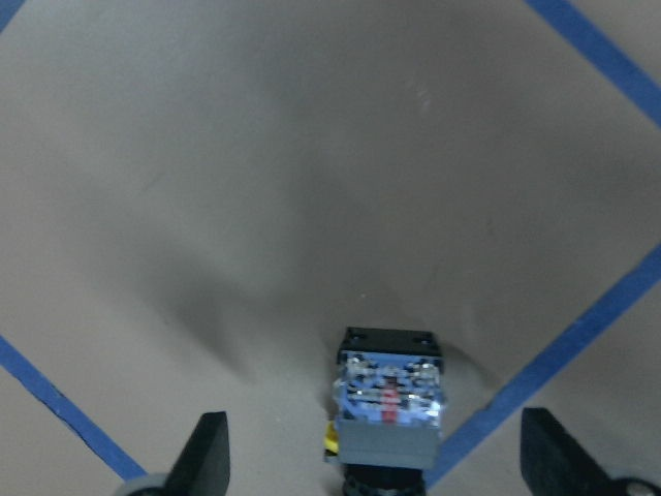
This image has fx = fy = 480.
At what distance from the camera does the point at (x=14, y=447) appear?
Maybe 20.2 centimetres.
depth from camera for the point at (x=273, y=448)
It's 19.2 centimetres away.
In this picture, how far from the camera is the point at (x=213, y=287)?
It's 18.7 centimetres away.
